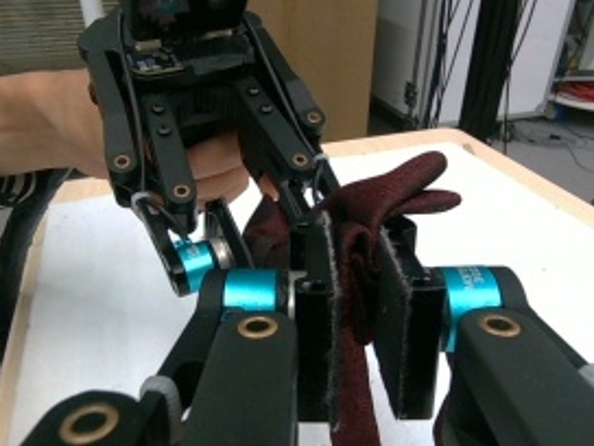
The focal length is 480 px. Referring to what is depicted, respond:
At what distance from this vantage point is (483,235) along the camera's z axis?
0.46 metres

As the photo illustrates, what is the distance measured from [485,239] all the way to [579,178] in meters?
1.95

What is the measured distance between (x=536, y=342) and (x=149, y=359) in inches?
11.99

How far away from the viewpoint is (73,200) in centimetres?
52.3

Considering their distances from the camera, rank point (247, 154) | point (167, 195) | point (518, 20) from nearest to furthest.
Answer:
point (167, 195) → point (247, 154) → point (518, 20)

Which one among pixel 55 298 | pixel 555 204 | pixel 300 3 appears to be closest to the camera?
pixel 55 298

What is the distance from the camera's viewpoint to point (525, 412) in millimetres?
52

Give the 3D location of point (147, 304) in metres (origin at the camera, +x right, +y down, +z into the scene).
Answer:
(-0.118, 0.065, 0.374)

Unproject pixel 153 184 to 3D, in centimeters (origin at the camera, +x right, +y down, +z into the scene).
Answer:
(-4.8, -1.3, 15.9)

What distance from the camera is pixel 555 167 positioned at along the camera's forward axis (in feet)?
7.09

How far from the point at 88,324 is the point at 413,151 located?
1.478 feet

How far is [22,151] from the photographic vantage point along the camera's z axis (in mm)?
250

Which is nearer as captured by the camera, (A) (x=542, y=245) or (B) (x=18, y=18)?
(A) (x=542, y=245)

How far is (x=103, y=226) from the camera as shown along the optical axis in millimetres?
478

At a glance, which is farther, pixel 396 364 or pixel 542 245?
pixel 542 245

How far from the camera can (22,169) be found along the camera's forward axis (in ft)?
0.85

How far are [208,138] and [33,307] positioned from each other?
260mm

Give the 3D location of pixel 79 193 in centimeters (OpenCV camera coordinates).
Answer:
(-24.5, -3.3, 53.7)

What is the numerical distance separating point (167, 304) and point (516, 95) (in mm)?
2479

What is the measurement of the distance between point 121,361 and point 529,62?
8.350 ft

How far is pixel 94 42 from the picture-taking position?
175 mm

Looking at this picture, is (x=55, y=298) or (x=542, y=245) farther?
(x=542, y=245)

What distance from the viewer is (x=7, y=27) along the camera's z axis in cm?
190.3
